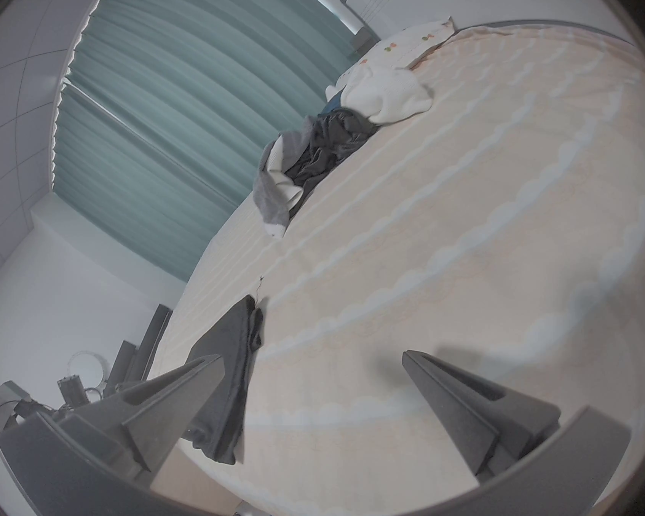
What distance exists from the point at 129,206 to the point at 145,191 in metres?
0.375

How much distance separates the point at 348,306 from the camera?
0.174 meters

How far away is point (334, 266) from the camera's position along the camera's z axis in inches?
8.64

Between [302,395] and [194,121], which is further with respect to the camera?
[194,121]

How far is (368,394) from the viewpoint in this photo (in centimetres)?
11.6

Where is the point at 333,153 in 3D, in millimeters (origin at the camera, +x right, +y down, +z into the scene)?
(24, -211, 374)

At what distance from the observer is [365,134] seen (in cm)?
34.8

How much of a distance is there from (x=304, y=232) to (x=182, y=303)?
1.092 m

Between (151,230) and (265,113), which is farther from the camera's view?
(151,230)

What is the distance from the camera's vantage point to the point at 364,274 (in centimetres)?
18.1

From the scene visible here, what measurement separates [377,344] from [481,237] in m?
0.105

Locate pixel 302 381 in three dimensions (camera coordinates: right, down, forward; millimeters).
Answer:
(-16, 110, 158)

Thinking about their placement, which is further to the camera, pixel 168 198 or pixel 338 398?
pixel 168 198

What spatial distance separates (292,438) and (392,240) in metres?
0.195

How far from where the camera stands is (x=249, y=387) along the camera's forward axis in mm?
199

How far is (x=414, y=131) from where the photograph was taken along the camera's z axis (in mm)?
248

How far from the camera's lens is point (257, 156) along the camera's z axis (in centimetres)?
145.9

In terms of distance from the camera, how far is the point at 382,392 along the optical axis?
111 mm

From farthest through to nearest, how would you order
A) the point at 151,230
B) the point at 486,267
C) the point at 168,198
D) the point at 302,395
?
the point at 151,230
the point at 168,198
the point at 302,395
the point at 486,267

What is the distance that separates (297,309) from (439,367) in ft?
0.560

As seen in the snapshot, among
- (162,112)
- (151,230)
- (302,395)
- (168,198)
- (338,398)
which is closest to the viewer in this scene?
(338,398)

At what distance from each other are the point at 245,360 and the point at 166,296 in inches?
109.55

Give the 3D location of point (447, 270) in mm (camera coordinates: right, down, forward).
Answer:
(87, 9, 125)
